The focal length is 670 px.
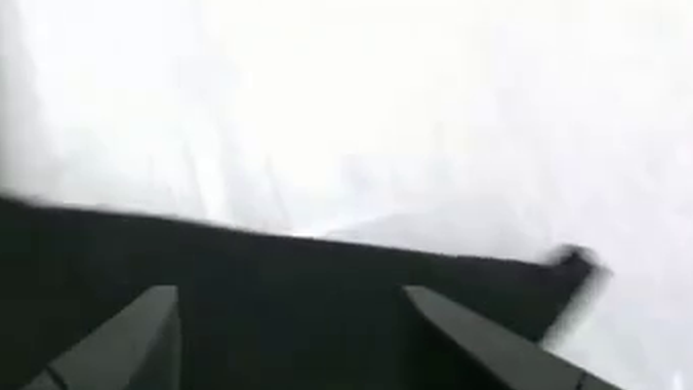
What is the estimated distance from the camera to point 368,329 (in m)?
0.182

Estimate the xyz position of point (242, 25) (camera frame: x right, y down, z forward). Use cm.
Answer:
(-3.0, -4.9, 18.9)

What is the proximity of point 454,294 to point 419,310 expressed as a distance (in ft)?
0.308

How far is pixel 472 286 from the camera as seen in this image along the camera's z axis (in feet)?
0.631

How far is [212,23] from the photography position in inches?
7.33

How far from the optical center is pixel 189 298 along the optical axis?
0.169 m

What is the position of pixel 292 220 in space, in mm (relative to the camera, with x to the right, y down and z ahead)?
(-15, 7, 182)

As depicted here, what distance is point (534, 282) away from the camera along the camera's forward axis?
198 millimetres

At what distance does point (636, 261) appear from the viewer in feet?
0.691

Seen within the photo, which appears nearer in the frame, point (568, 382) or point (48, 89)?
point (568, 382)

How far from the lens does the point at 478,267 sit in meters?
0.194

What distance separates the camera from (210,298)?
0.171 metres

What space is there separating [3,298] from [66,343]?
0.065 ft

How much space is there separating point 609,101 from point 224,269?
12.9cm

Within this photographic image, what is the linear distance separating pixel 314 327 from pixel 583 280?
80 millimetres

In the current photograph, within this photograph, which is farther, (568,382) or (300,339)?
(300,339)

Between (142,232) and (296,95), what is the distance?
5.8 centimetres

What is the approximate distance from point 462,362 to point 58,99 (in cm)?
13.2

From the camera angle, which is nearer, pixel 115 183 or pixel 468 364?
pixel 468 364

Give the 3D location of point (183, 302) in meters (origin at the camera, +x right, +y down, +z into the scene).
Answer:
(-0.043, 0.028, 0.169)

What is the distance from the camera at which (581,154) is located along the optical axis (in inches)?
8.35
